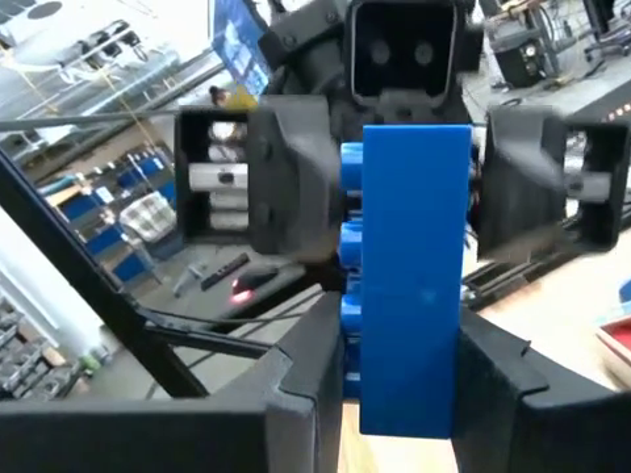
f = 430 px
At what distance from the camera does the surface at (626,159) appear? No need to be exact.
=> Approx. 16 centimeters.
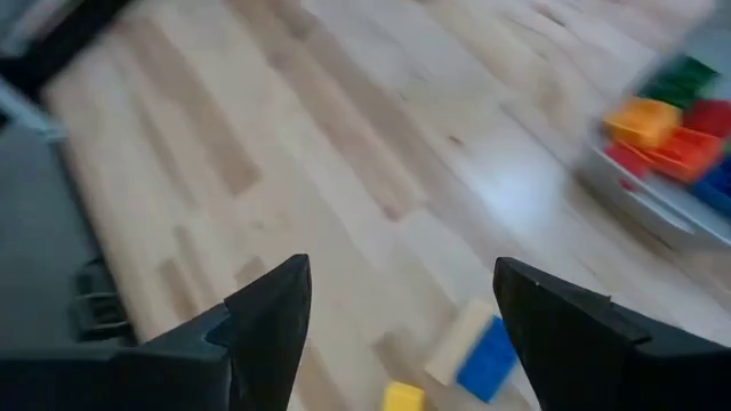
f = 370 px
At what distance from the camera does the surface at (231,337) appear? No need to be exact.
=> Approx. 6 centimeters.
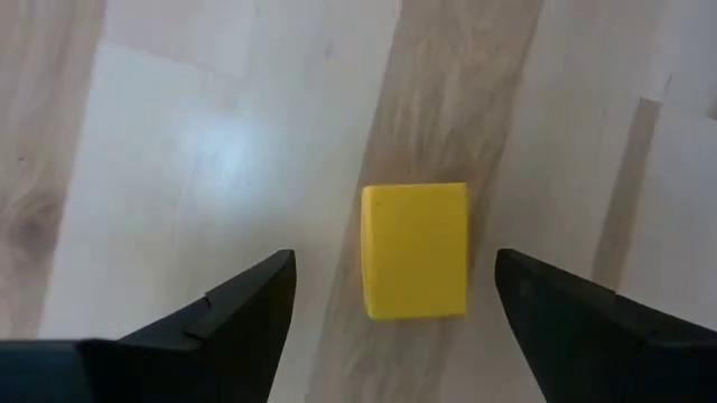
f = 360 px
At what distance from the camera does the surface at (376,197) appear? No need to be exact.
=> Approx. 10 centimeters.
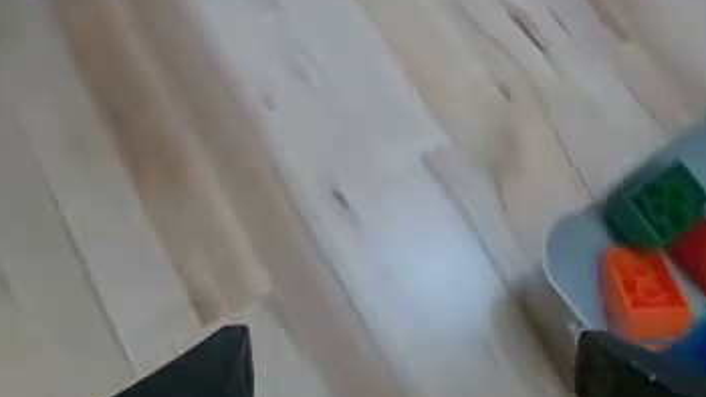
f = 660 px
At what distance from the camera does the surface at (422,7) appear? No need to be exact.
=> Approx. 42 centimeters.
